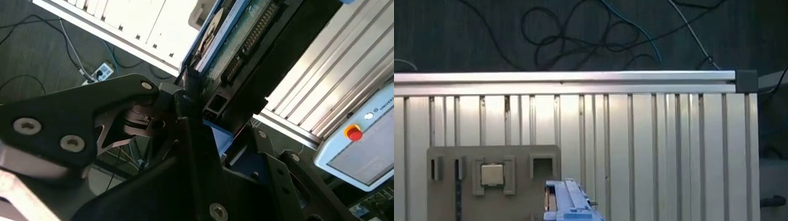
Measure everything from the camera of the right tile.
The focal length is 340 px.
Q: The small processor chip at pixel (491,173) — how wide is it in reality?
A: Around 3.4 cm across.
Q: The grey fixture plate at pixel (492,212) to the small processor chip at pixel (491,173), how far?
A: That's roughly 6.4 cm.
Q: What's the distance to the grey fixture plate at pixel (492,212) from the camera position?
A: It's about 52.8 cm away.
